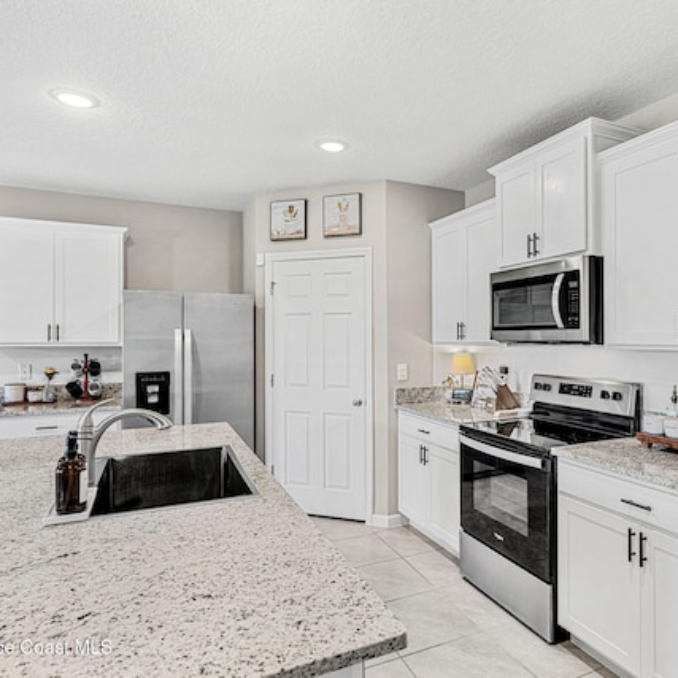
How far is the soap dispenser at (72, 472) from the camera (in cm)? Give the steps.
Edge pixels: (69, 430), (69, 514)
True span ≈ 22.6 cm
Span in the image = 514 − 430 = 84 px
Focal length ≈ 510 px
Depth = focal length × true span / span in the image = 510 × 22.6 / 84 = 137.2 cm
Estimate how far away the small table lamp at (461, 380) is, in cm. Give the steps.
Edge pixels: (461, 352), (466, 402)
True span ≈ 38.0 cm
Span in the image = √((466 − 461)² + (402 − 352)²) = 50 px
Depth = focal length × true span / span in the image = 510 × 38.0 / 50 = 387.6 cm
